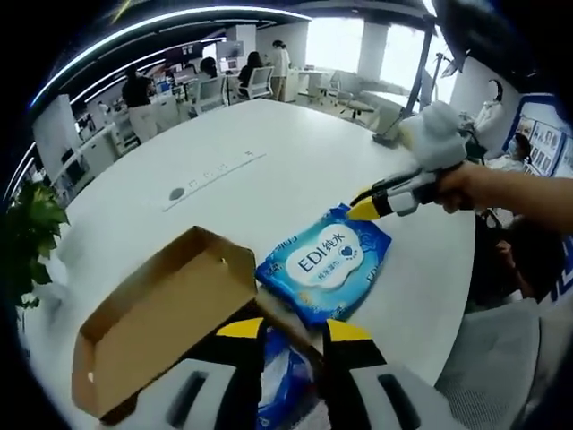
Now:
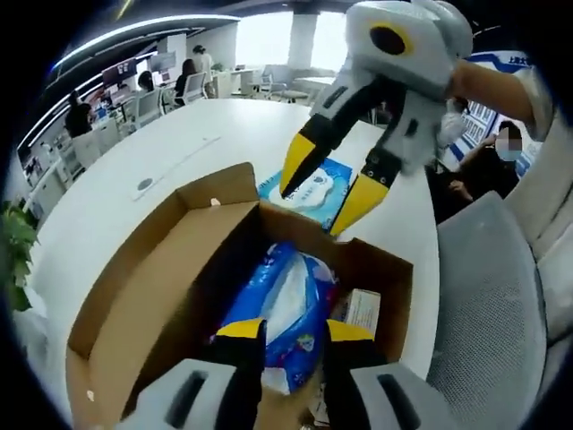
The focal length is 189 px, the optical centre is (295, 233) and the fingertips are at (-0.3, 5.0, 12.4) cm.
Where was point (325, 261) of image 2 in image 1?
[310, 359]
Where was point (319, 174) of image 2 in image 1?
[350, 241]
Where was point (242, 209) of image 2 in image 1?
[240, 296]
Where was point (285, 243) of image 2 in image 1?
[278, 333]
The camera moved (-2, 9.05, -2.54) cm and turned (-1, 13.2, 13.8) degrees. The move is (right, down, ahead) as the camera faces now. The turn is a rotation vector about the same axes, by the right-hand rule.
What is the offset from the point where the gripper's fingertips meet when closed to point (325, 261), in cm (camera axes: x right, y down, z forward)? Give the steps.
Same point in image 1: (310, 359)
Lens distortion: too large to triangulate
Estimated depth ~ 18.0 cm
Right of the camera = (x - centre x) * depth / focal length = (325 - 295) * 18.0 / 189 = 2.9 cm
Down from the camera = (y - centre y) * depth / focal length = (261 - 233) * 18.0 / 189 = 2.7 cm
Offset = (right, down, depth) - fingertips = (2.9, 2.7, 18.0) - (-0.3, 5.0, 12.4) = (3.2, -2.3, 5.6) cm
Would closing now pinch that exact spot? no
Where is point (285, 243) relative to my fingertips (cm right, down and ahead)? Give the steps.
Same point in image 1: (278, 333)
Lens distortion: too large to triangulate
Estimated depth ~ 18.5 cm
Right of the camera = (x - centre x) * depth / focal length = (285 - 295) * 18.5 / 189 = -1.0 cm
Down from the camera = (y - centre y) * depth / focal length = (243 - 233) * 18.5 / 189 = 1.0 cm
Offset = (right, down, depth) - fingertips = (-1.0, 1.0, 18.5) - (-0.3, 5.0, 12.4) = (-0.7, -4.0, 6.1) cm
Would closing now pinch that exact spot? no
